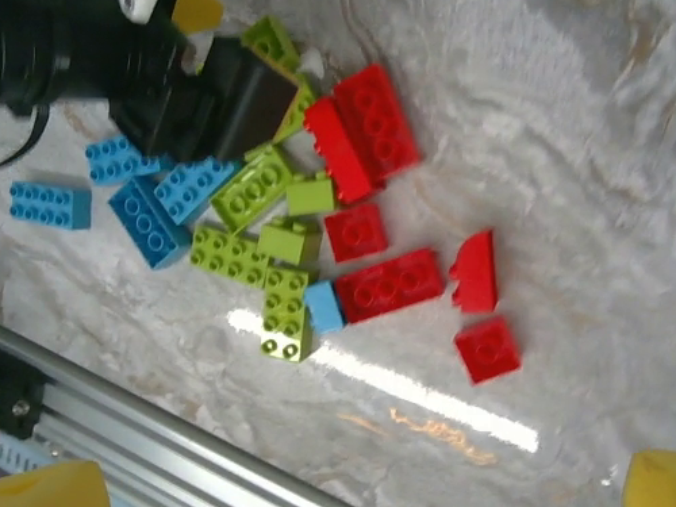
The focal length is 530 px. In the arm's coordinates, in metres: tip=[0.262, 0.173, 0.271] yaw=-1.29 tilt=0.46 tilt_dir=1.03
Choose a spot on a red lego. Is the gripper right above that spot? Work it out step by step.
Red lego: at (404, 280)
Spot straight below the gripper: (487, 298)
Gap right in the picture ≈ -0.053 m
Gap up in the picture ≈ 0.009 m
Picture right, in the arm's axes = (cos(yaw), sin(yaw)) = (cos(-1.29), sin(-1.29)) = (0.277, -0.961)
Picture up, in the arm's axes = (-sin(yaw), cos(yaw)) = (0.961, 0.277)
Move = gap right × picture right + gap up × picture up = -0.053 × (0.277, -0.961) + 0.009 × (0.961, 0.277) = (-0.006, 0.053) m
New position = tip + move = (0.262, 0.173) + (-0.006, 0.053) = (0.256, 0.226) m
Length of the move = √((-0.006)² + 0.053²) = 0.053 m
Lined up (within 0.02 m)? 0.053 ≥ 0.02, so no
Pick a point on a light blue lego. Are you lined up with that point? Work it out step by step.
Light blue lego: at (58, 206)
Spot straight below the gripper: (487, 298)
Gap right in the picture ≈ -0.330 m
Gap up in the picture ≈ 0.064 m
Picture right, in the arm's axes = (cos(yaw), sin(yaw)) = (cos(-1.29), sin(-1.29)) = (0.277, -0.961)
Picture up, in the arm's axes = (-sin(yaw), cos(yaw)) = (0.961, 0.277)
Move = gap right × picture right + gap up × picture up = -0.330 × (0.277, -0.961) + 0.064 × (0.961, 0.277) = (-0.030, 0.335) m
New position = tip + move = (0.262, 0.173) + (-0.030, 0.335) = (0.232, 0.508) m
Length of the move = √((-0.030)² + 0.335²) = 0.336 m
Lined up (within 0.02 m)? 0.336 ≥ 0.02, so no
